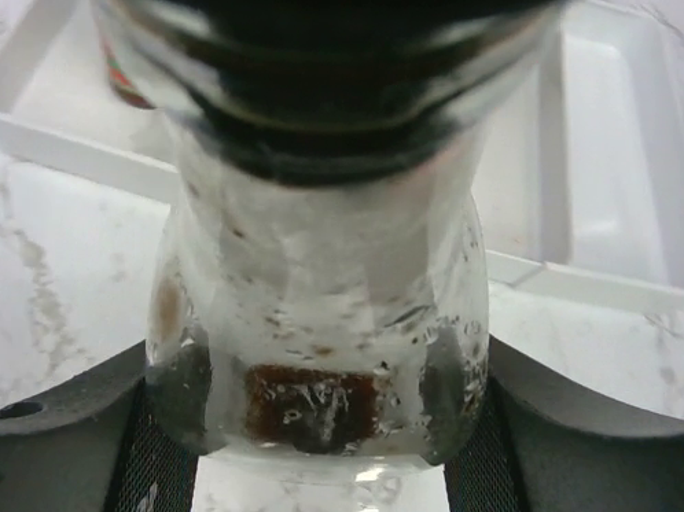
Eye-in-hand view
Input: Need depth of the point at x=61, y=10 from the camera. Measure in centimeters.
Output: About 36.1 centimeters from the camera.
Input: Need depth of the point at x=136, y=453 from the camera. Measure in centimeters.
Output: About 8.8 centimeters from the camera.
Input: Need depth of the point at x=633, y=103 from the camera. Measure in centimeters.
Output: About 48.3 centimeters from the camera.
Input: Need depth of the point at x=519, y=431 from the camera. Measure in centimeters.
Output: About 7.5 centimeters from the camera.
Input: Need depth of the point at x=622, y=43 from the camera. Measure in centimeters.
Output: About 50.0 centimeters from the camera.
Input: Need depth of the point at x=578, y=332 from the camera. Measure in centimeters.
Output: About 38.1 centimeters from the camera.
